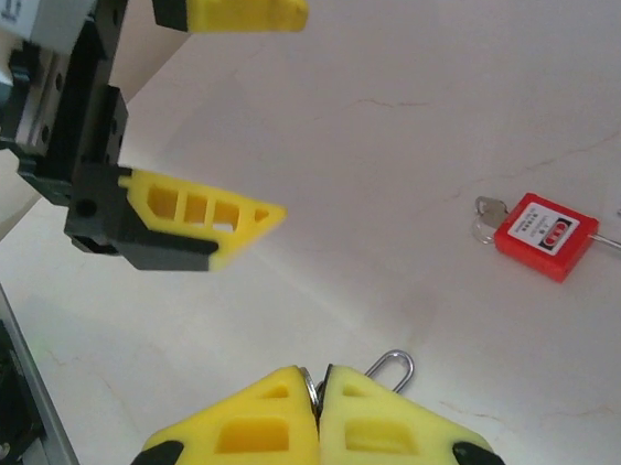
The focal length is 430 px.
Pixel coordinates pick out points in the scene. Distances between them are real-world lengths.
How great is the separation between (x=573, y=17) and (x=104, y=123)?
381 millimetres

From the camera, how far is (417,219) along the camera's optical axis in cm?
32.7

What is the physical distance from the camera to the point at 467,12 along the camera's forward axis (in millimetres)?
425

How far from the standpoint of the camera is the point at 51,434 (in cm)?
37.8

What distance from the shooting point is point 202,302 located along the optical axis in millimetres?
382

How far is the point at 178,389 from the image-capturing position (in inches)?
13.57

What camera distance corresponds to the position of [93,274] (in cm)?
47.8

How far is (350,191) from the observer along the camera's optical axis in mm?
372

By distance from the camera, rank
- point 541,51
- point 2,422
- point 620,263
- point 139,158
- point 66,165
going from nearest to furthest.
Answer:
1. point 66,165
2. point 620,263
3. point 541,51
4. point 2,422
5. point 139,158

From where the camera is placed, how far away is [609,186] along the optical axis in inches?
10.85

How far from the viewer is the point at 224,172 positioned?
0.466 m

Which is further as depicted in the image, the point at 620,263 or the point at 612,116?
the point at 612,116

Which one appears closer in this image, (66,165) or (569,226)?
(66,165)

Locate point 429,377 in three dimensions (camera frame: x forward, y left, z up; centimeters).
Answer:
(26.4, -7.3, -8.9)

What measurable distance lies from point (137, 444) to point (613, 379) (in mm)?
327

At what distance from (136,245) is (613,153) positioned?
0.301 meters

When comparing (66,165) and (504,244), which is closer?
(66,165)

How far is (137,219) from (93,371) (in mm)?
323

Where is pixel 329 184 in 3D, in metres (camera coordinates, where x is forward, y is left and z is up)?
(0.387, -0.017, 0.043)

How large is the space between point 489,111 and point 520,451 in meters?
0.250

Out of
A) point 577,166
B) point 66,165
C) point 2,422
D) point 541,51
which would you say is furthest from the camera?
point 2,422

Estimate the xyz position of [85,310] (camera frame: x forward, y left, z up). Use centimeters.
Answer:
(45.1, 23.6, -8.2)

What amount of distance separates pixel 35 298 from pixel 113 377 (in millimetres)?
200
